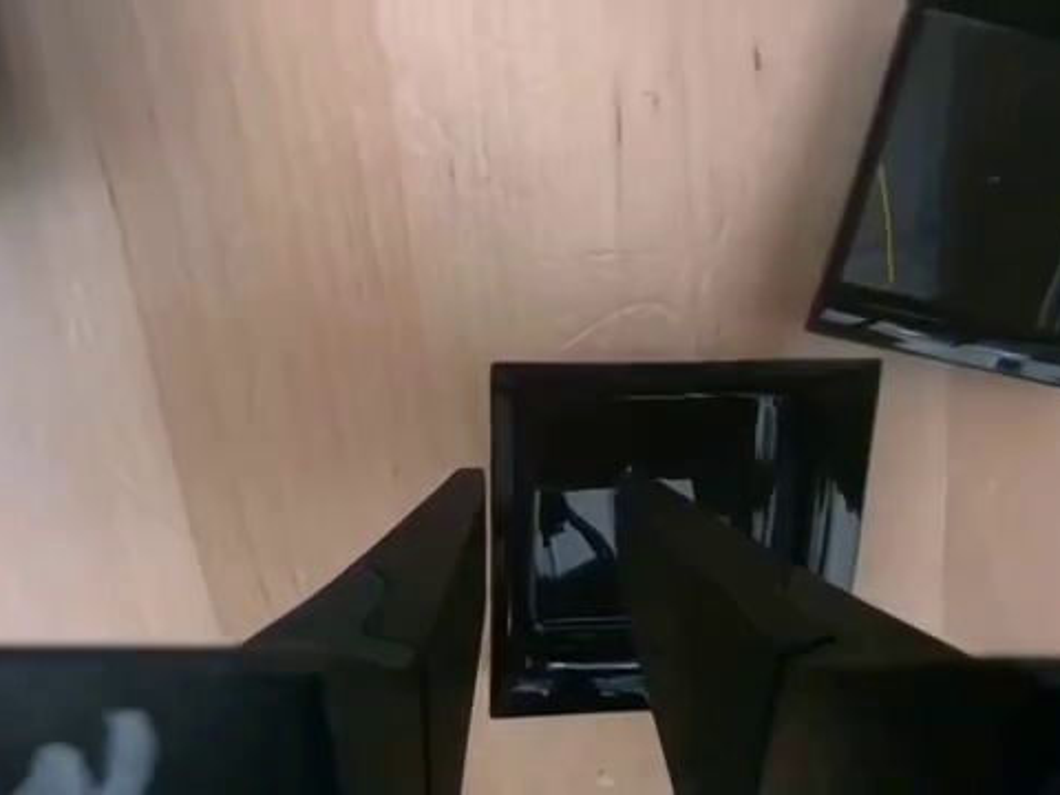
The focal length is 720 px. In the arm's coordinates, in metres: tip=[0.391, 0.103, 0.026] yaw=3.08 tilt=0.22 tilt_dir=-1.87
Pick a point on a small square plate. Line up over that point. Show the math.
Small square plate: pixel (789, 475)
Where the gripper would land: (548, 496)
Gap right in the picture ≈ 0.043 m
Gap up in the picture ≈ 0.003 m
Picture right, in the arm's axes = (cos(yaw), sin(yaw)) = (cos(3.08), sin(3.08)) = (-0.998, 0.062)
Picture up, in the arm's axes = (-sin(yaw), cos(yaw)) = (-0.062, -0.998)
Move = gap right × picture right + gap up × picture up = 0.043 × (-0.998, 0.062) + 0.003 × (-0.062, -0.998) = (-0.043, 0.000) m
Goal = tip + move = (0.391, 0.103) + (-0.043, 0.000) = (0.348, 0.103) m
Distance to move = √((-0.043)² + 0.000²) = 0.043 m
Lined up to begin with (within 0.02 m)? 0.043 ≥ 0.02, so no
